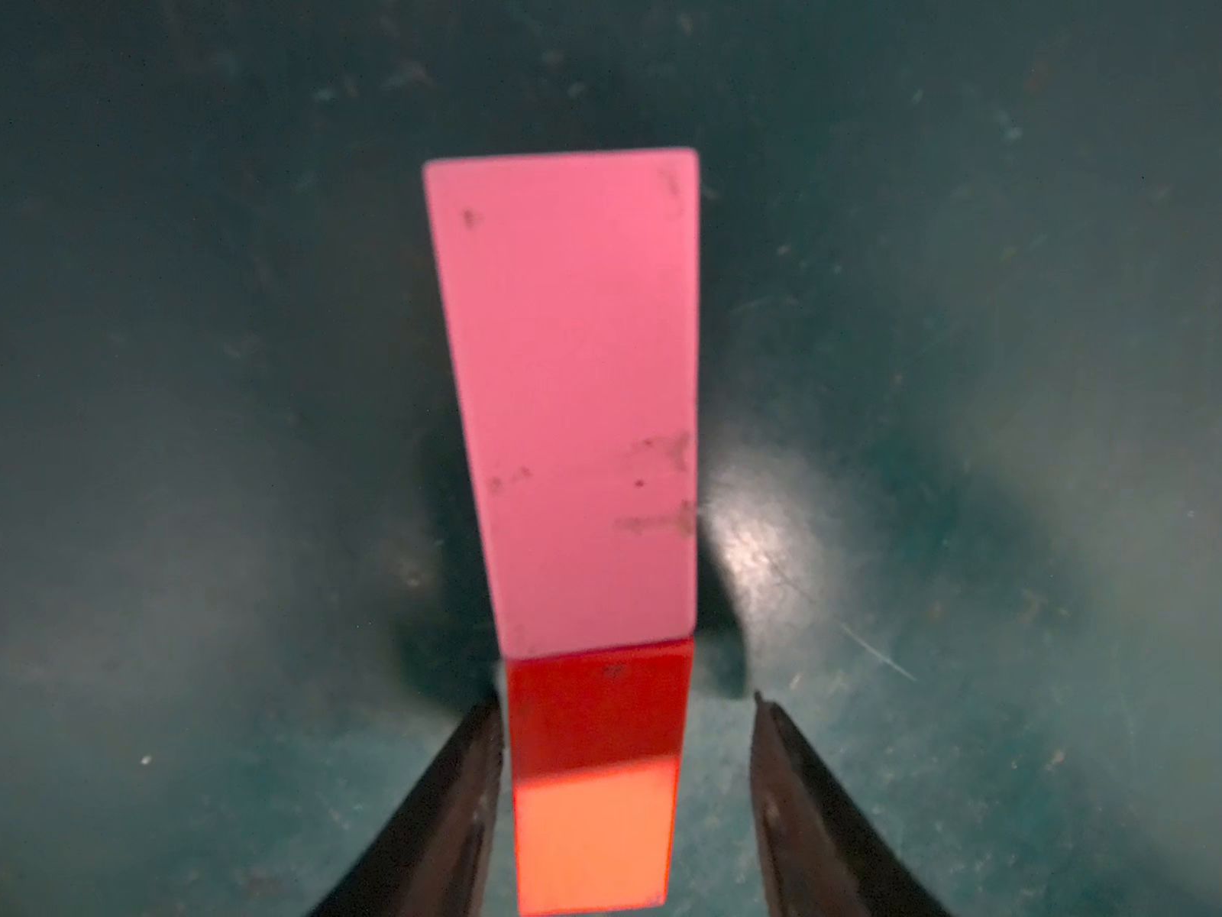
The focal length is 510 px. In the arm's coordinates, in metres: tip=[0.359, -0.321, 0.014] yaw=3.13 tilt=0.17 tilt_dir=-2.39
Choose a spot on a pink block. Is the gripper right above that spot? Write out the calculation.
Pink block: at (553, 501)
Going straight down, the gripper lands at: (627, 738)
Offset right in the picture ≈ -0.011 m
Offset up in the picture ≈ 0.053 m
Picture right, in the arm's axes = (cos(yaw), sin(yaw)) = (cos(3.13), sin(3.13)) = (-1.000, 0.012)
Picture up, in the arm's axes = (-sin(yaw), cos(yaw)) = (-0.012, -1.000)
Move = offset right × picture right + offset up × picture up = -0.011 × (-1.000, 0.012) + 0.053 × (-0.012, -1.000) = (0.010, -0.053) m
Target = tip + move = (0.359, -0.321) + (0.010, -0.053) = (0.369, -0.374) m
Distance to move = √(0.010² + (-0.053)²) = 0.054 m
Lined up (within 0.02 m)? 0.054 ≥ 0.02, so no
